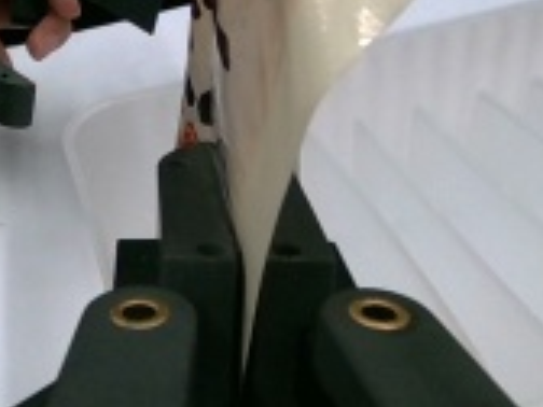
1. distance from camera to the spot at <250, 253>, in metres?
About 0.082 metres
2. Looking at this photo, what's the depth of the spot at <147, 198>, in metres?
About 0.268 metres
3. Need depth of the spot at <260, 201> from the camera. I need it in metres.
About 0.080 metres
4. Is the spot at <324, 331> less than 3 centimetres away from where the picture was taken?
No
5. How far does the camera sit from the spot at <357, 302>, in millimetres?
About 76 millimetres
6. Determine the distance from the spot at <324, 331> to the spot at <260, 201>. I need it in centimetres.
About 1.7 centimetres
